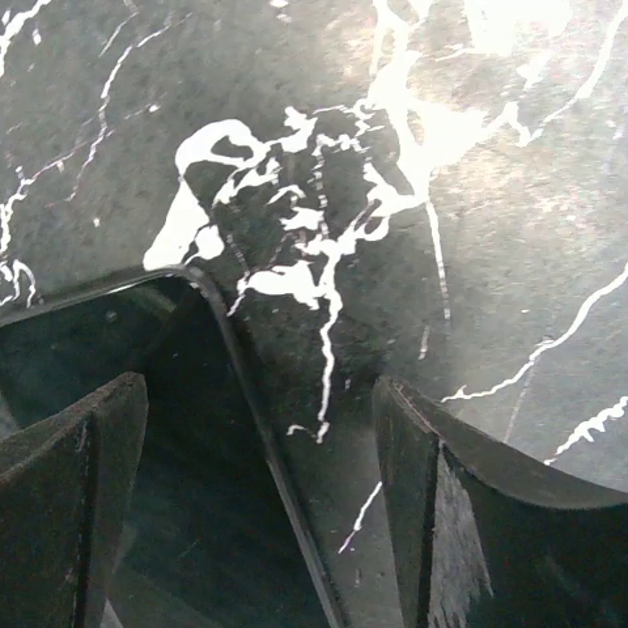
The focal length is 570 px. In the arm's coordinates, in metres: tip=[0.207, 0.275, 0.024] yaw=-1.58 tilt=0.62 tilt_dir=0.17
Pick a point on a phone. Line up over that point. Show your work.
Phone: pixel (219, 568)
Where the gripper would land: (261, 378)
Gap right in the image ≈ -0.014 m
Gap up in the image ≈ -0.063 m
Image right, in the arm's axes = (cos(yaw), sin(yaw)) = (cos(-1.58), sin(-1.58)) = (-0.009, -1.000)
Image up, in the arm's axes = (-sin(yaw), cos(yaw)) = (1.000, -0.009)
Move = gap right * image right + gap up * image up = -0.014 * (-0.009, -1.000) + (-0.063) * (1.000, -0.009) = (-0.063, 0.015) m
New position = tip + move = (0.207, 0.275) + (-0.063, 0.015) = (0.144, 0.290) m
Distance to move = sqrt((-0.063)^2 + 0.015^2) = 0.065 m
Lined up to begin with (within 0.02 m)? 0.065 >= 0.02, so no
